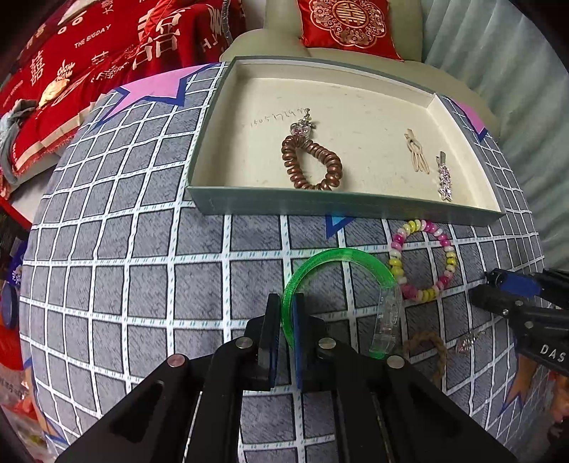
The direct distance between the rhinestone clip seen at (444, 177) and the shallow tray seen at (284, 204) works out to 17 centimeters.
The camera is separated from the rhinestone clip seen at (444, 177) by 17 centimeters.
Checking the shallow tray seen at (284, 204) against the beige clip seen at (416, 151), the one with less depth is the shallow tray.
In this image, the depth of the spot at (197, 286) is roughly 13 centimeters.
